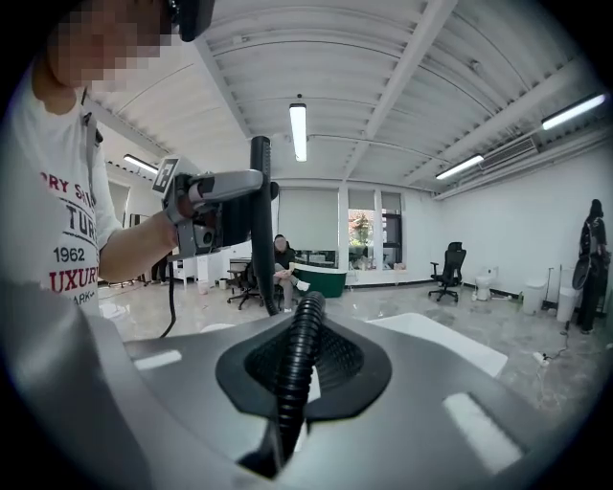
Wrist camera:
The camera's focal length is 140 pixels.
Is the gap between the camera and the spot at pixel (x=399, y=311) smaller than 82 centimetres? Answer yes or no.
No.
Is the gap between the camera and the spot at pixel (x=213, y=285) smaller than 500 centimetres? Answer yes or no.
Yes.
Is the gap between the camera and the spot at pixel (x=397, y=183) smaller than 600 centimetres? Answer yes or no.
Yes.
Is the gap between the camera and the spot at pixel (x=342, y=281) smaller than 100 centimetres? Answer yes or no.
No.
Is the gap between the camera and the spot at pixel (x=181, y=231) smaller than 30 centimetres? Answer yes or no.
Yes.
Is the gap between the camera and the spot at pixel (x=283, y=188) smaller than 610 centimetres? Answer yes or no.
Yes.
